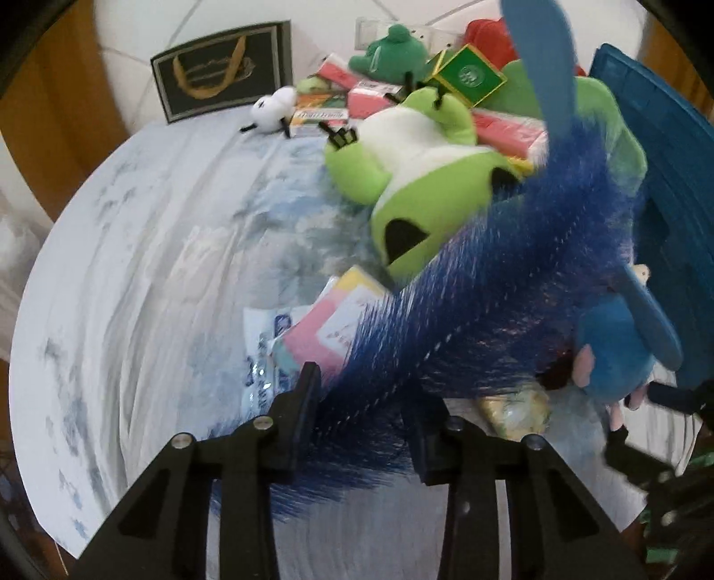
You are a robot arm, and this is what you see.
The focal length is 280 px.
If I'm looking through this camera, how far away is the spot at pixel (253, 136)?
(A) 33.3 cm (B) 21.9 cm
A
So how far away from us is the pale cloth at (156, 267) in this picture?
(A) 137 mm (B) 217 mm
B
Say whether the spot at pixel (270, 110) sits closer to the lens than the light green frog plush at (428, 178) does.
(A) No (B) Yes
A
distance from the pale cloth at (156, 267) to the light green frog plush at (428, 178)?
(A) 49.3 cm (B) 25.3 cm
B
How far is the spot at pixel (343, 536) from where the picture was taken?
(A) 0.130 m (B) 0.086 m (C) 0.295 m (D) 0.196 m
A
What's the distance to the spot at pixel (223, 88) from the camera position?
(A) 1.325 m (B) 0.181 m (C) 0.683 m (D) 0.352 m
D
